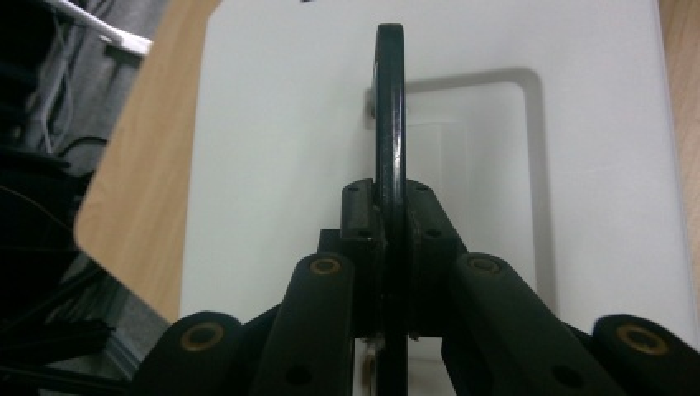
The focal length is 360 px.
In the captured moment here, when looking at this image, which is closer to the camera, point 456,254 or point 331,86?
point 456,254

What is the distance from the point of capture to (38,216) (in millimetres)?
1127

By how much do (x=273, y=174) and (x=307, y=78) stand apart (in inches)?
2.90

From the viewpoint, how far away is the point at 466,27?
0.676 ft

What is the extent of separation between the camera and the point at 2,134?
63.69 inches

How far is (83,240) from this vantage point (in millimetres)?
338

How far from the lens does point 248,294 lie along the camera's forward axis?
24.6 centimetres

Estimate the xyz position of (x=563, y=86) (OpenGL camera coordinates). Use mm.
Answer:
(106, 55, -176)

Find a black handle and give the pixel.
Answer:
[390,124]

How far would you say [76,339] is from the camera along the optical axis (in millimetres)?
1101

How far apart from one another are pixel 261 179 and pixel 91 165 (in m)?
1.494

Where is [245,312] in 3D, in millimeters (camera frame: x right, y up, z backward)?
(-71, -78, -243)

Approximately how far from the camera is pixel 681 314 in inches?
6.02

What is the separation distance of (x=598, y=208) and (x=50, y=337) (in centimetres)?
138.7

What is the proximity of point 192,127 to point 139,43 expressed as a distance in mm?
1347

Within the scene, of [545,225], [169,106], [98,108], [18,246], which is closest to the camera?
[545,225]

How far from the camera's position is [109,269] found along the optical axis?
1.031ft

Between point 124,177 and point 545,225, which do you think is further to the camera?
point 124,177
